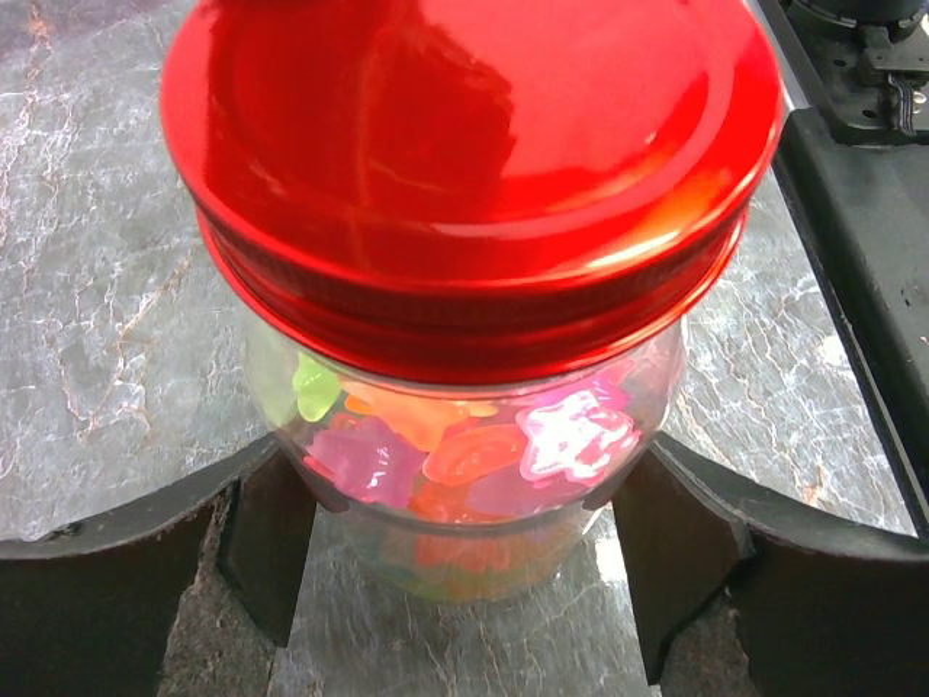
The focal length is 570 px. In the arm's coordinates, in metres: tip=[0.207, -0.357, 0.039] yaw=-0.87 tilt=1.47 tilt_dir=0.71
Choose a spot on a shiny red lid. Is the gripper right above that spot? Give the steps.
Shiny red lid: at (472, 160)
Spot straight below the gripper: (467, 421)
Offset right in the image ≈ 0.005 m
Offset up in the image ≈ -0.027 m (as if seen from straight overhead; perspective puts the point's pixel above the landing spot)
Image right, in the arm's axes = (cos(yaw), sin(yaw)) = (cos(-0.87), sin(-0.87)) = (0.645, -0.764)
Image up, in the arm's axes = (-sin(yaw), cos(yaw)) = (0.764, 0.645)
Move = offset right × image right + offset up × image up = 0.005 × (0.645, -0.764) + (-0.027) × (0.764, 0.645) = (-0.017, -0.021) m
Target = tip + move = (0.207, -0.357) + (-0.017, -0.021) = (0.190, -0.378) m
Length of the move = √((-0.017)² + (-0.021)²) = 0.027 m
Lined up (within 0.02 m)? 0.027 ≥ 0.02, so no
